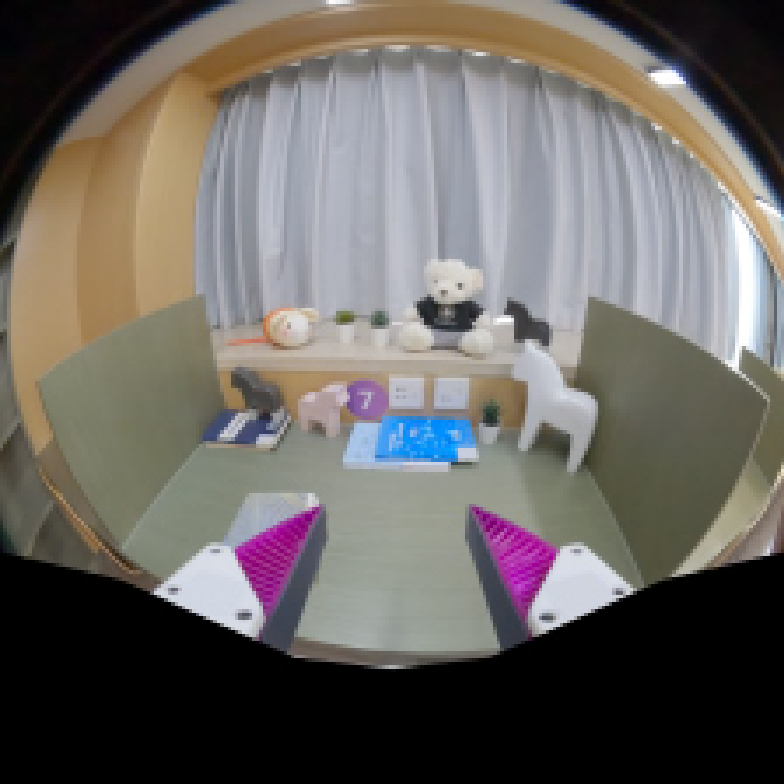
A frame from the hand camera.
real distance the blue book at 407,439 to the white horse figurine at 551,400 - 0.353 meters.
